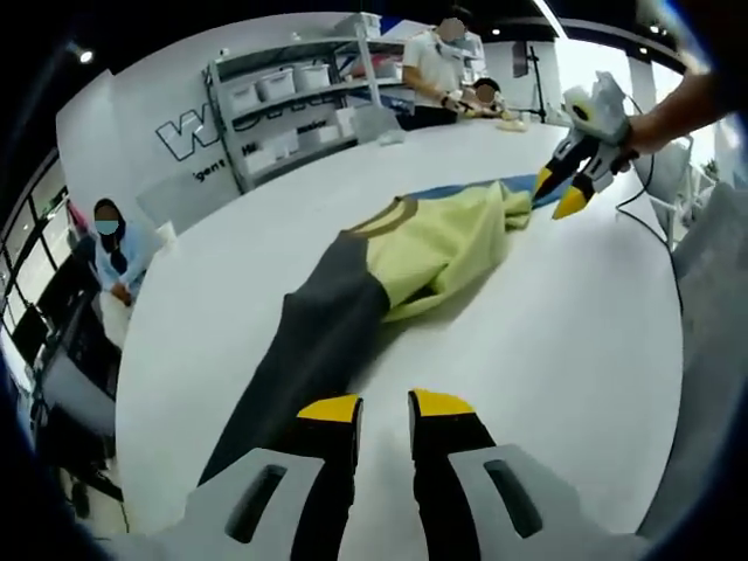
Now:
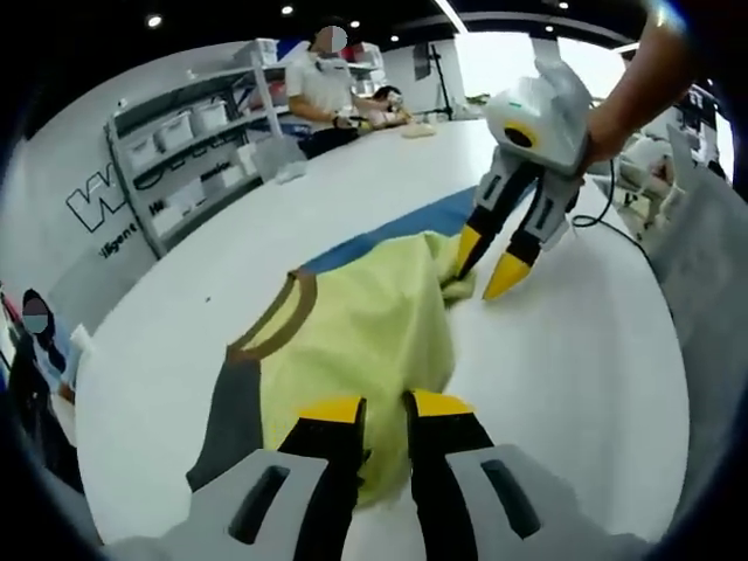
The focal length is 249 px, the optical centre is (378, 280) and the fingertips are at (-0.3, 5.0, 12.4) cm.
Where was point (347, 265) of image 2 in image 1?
[442, 198]
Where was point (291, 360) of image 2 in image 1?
[390, 243]
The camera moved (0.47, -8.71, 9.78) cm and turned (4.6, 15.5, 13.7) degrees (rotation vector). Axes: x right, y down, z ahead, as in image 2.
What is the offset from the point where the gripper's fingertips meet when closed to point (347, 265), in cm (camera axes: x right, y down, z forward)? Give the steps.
In image 1: (442, 198)
Lens distortion: too large to triangulate
Depth by eye ≈ 27.5 cm
Right of the camera = (x − centre x) × depth ÷ focal length = (347 − 378) × 27.5 ÷ 249 = -3.4 cm
Down from the camera = (y − centre y) × depth ÷ focal length = (265 − 280) × 27.5 ÷ 249 = -1.7 cm
From the fingertips = (right, down, depth) − fingertips = (-3.4, -1.7, 27.5) − (-0.3, 5.0, 12.4) = (-3.1, -6.7, 15.1) cm
Would the fingertips close on that exact spot? no
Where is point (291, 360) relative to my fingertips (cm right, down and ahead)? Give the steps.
In image 1: (390, 243)
Lens distortion: too large to triangulate
Depth by eye ≈ 17.0 cm
Right of the camera ≈ -6.5 cm
Down from the camera ≈ 5.9 cm
From the fingertips = (right, down, depth) − fingertips = (-6.5, 5.9, 17.0) − (-0.3, 5.0, 12.4) = (-6.2, 0.9, 4.6) cm
Would the fingertips close on that exact spot? no
